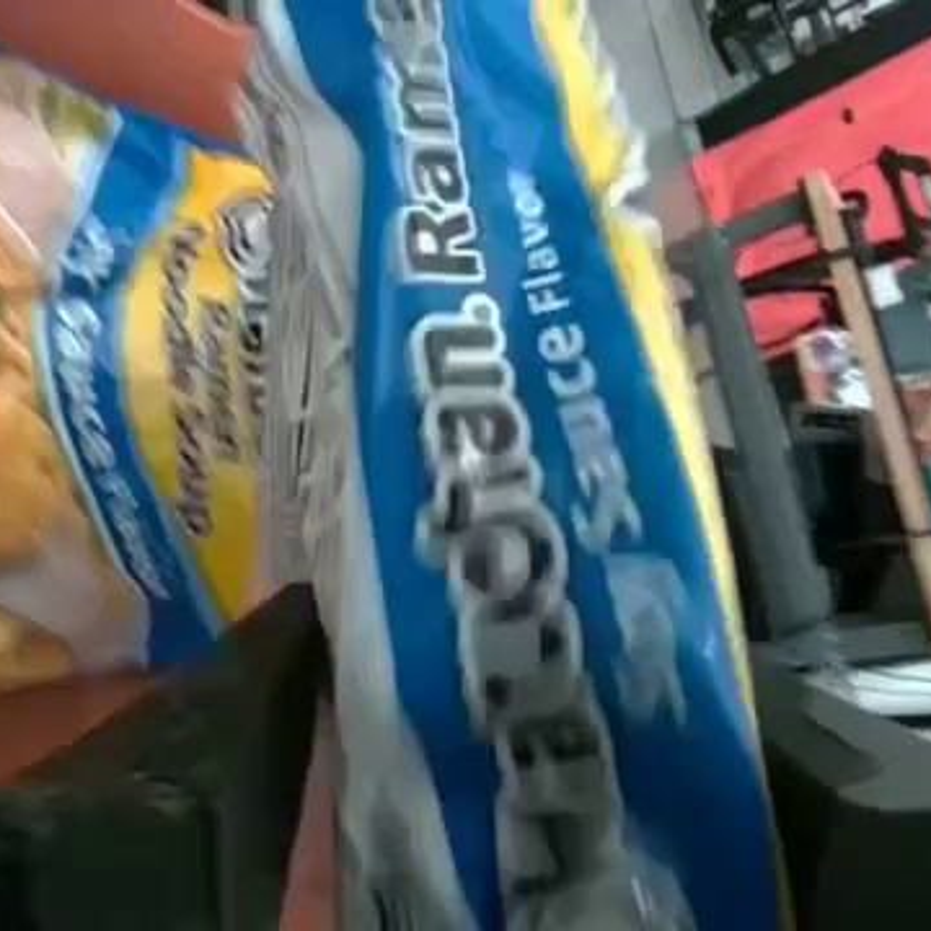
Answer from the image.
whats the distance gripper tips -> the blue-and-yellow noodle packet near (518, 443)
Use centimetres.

4.1

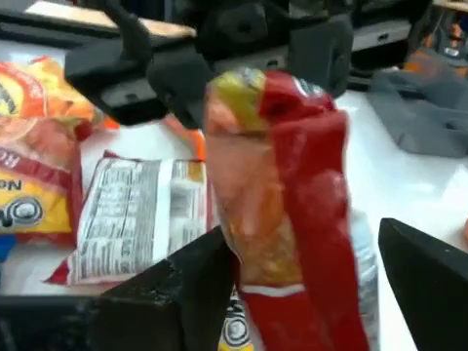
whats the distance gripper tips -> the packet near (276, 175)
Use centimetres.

4.4

